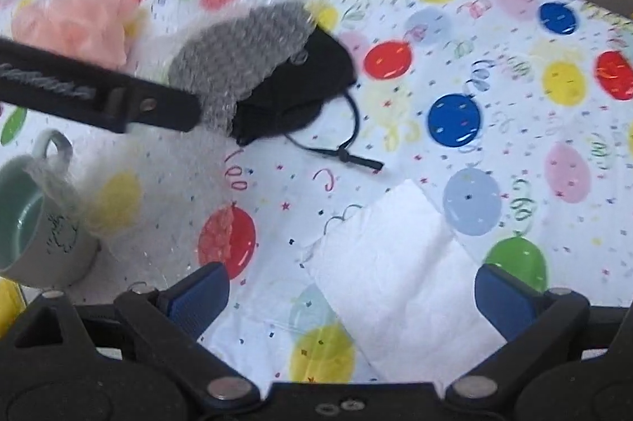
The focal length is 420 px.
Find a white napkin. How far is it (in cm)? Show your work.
Pixel: (392, 270)
Opposite edges: (349, 334), (466, 252)
Span in pixels = √((466 − 349)² + (334 − 252)²) = 143 px
Real span ≈ 8.3 cm
Depth = focal length × real span ÷ span in pixels = 420 × 8.3 ÷ 143 = 24.4 cm
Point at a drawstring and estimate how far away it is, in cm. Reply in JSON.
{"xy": [342, 154], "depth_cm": 26.1}
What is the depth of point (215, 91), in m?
0.249
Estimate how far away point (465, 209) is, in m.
0.249
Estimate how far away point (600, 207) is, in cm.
23.8
